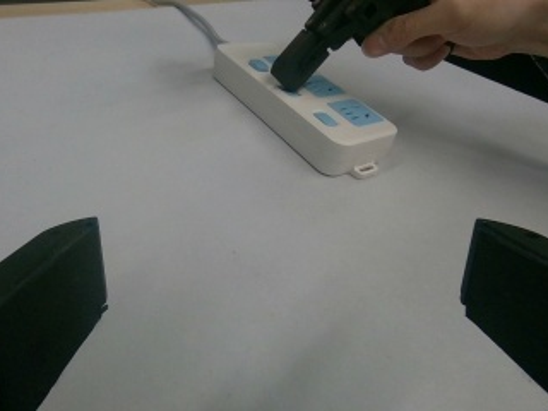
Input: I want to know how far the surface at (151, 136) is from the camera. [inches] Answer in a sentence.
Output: The surface at (151, 136) is at a depth of 10.1in.
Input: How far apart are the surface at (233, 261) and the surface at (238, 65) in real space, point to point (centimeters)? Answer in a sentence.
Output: The distance from the surface at (233, 261) to the surface at (238, 65) is 18.6cm.
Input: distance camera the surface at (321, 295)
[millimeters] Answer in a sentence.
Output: The camera sees the surface at (321, 295) at a depth of 191mm.
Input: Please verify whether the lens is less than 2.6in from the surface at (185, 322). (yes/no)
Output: No
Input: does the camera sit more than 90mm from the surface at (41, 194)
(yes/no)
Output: Yes
